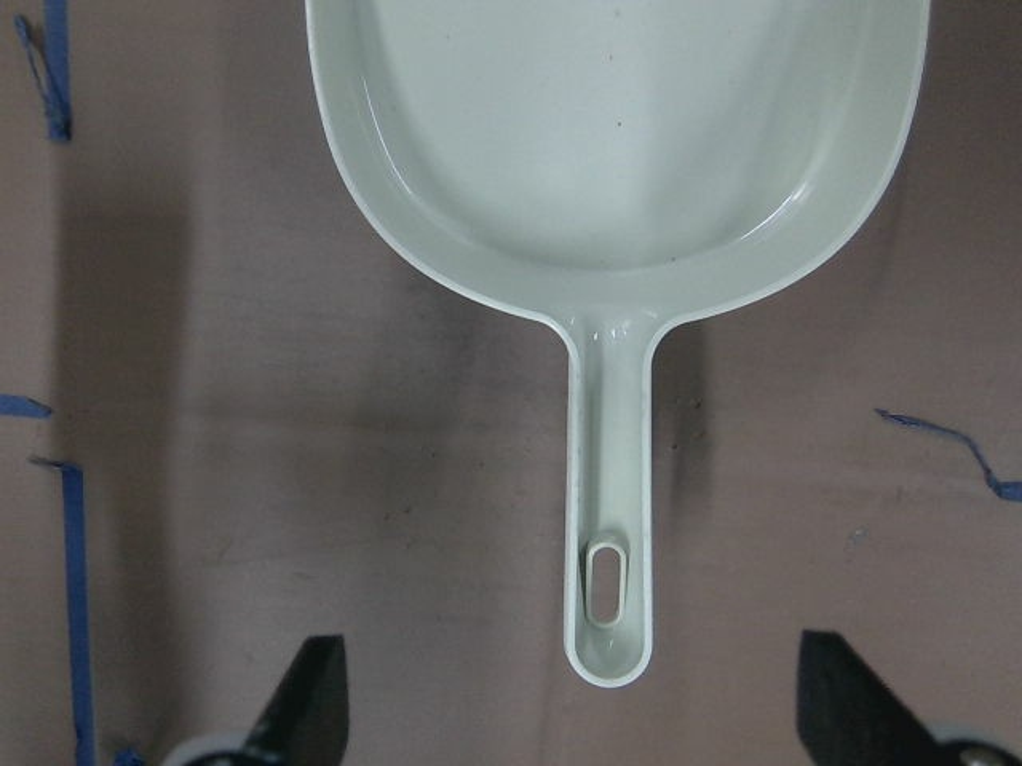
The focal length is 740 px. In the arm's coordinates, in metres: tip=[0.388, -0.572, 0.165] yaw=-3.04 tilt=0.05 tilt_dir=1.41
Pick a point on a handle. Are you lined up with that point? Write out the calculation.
Handle: at (609, 529)
Where the gripper would land: (546, 447)
Gap right in the picture ≈ 0.020 m
Gap up in the picture ≈ -0.011 m
Picture right, in the arm's axes = (cos(yaw), sin(yaw)) = (cos(-3.04), sin(-3.04)) = (-0.995, -0.101)
Picture up, in the arm's axes = (-sin(yaw), cos(yaw)) = (0.101, -0.995)
Move = gap right · picture right + gap up · picture up = 0.020 · (-0.995, -0.101) + (-0.011) · (0.101, -0.995) = (-0.021, 0.009) m
Goal = tip + move = (0.388, -0.572) + (-0.021, 0.009) = (0.367, -0.563) m
Distance to move = √((-0.021)² + 0.009²) = 0.023 m
Lined up (within 0.02 m)? 0.023 ≥ 0.02, so no
